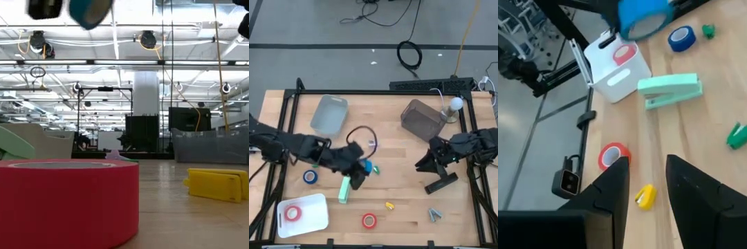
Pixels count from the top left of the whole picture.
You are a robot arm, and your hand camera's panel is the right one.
- Does the dark blue roll at [682, 38] fit in 0.1 meters of space side to side? True or false?
- True.
- I'm trying to tell which is farther from the camera, the mint-green stapler at [671, 90] or the dark blue roll at [682, 38].
- The dark blue roll.
- Estimate the true distance between the mint-green stapler at [671, 90] and the white tray at [618, 77].
- 0.135 meters.
- Please tell me the depth of the light blue roll at [642, 19] as seen from the camera.
- 0.214 meters.
